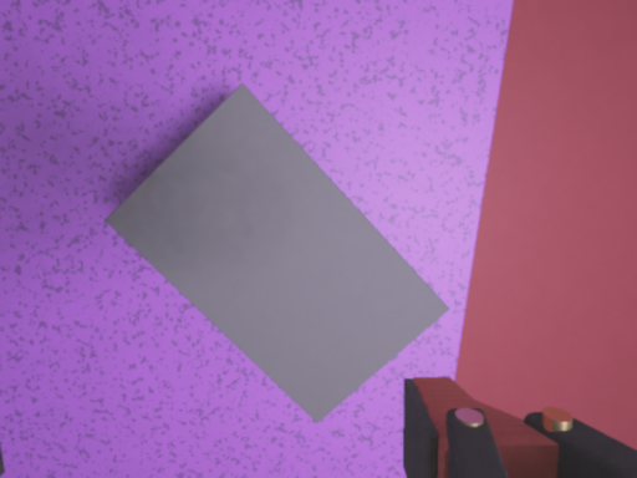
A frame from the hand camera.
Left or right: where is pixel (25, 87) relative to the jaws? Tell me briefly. Aligning the TCP with pixel (25, 87) requires a shift to the left.
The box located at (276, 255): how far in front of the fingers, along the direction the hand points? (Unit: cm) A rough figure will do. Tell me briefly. The axial distance from the jaws to the box located at (276, 255) is 23 centimeters.
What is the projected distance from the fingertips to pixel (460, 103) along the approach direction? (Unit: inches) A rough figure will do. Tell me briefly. Along the gripper's pointing direction, pixel (460, 103) lies ahead of the fingertips by 13 inches.
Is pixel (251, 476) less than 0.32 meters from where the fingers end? nope
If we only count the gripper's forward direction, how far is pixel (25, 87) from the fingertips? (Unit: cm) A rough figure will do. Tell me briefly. Looking down the gripper's axis, the fingertips are behind pixel (25, 87) by 31 centimeters.
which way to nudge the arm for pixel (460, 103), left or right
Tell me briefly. To bring the tool in line with pixel (460, 103), nudge it right.
